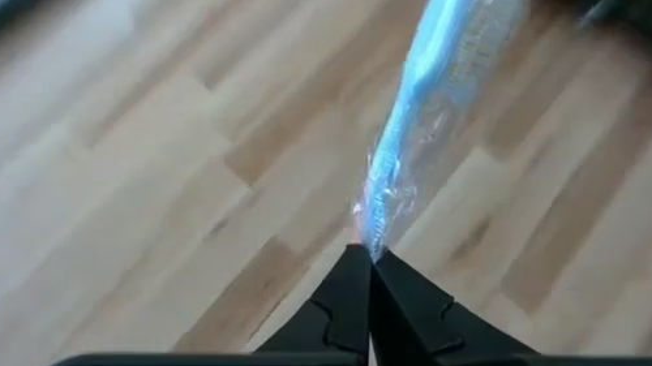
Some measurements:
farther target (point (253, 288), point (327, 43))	Point (327, 43).
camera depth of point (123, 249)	0.353 meters.
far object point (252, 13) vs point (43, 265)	Point (252, 13).
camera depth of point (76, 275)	0.344 meters.
